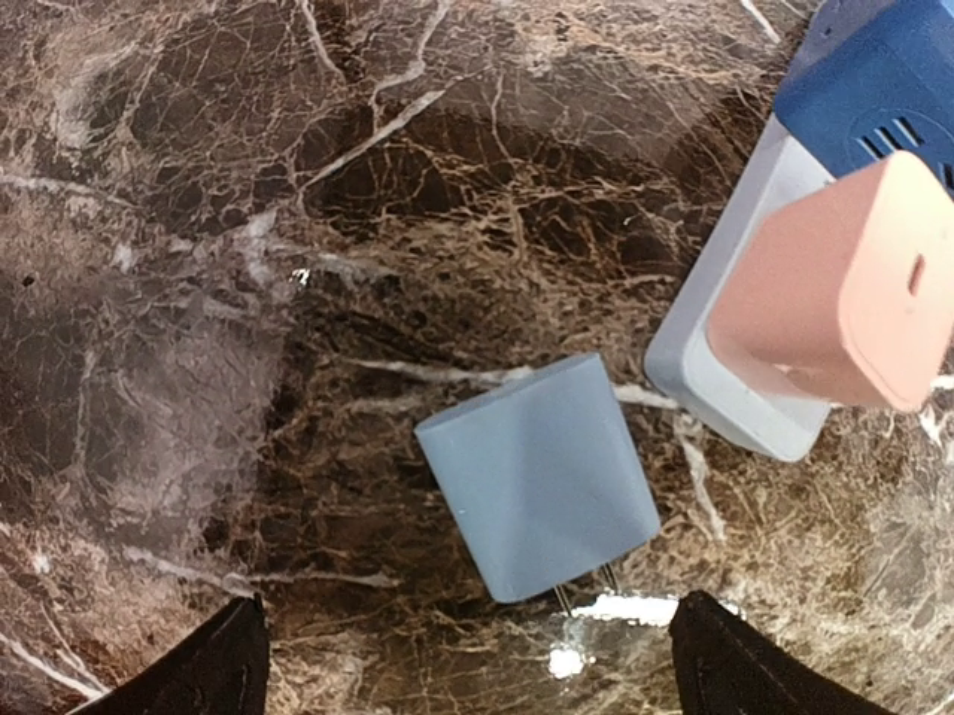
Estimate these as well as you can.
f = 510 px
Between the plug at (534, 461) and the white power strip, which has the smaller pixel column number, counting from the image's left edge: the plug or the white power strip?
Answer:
the plug
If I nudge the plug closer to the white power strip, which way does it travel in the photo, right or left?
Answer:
right
